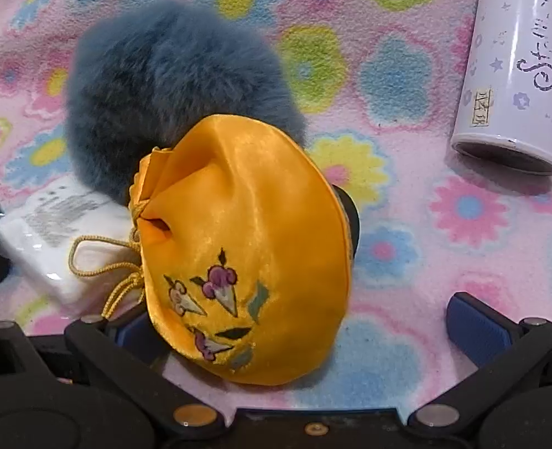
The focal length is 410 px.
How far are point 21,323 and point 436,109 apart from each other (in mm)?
241

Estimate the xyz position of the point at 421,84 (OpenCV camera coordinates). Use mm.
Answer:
(85, -82, 223)

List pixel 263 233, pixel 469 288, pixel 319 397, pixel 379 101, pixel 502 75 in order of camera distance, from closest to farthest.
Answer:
pixel 263 233, pixel 319 397, pixel 469 288, pixel 502 75, pixel 379 101

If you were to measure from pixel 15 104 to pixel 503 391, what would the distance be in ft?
1.151

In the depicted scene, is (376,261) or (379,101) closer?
(376,261)

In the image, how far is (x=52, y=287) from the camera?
131 mm

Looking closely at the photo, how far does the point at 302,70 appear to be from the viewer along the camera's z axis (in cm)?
23.9

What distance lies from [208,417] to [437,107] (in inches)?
8.65

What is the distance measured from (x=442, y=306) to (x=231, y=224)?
0.096m

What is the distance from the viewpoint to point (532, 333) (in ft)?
0.256

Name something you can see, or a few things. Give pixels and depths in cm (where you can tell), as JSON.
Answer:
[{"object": "yellow satin pouch", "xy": [248, 242], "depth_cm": 9.1}, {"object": "blue fluffy ball", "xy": [176, 81]}, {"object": "purple bottle", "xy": [521, 26], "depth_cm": 16.6}]

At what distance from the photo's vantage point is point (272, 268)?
0.296ft

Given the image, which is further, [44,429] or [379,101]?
[379,101]

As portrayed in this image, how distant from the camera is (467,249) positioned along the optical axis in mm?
165

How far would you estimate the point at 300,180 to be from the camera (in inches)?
3.68

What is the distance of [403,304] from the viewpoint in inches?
5.86

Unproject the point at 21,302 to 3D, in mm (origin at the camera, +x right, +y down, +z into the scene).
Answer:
(-110, 35, 151)

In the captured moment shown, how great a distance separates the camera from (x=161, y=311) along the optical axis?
103 millimetres
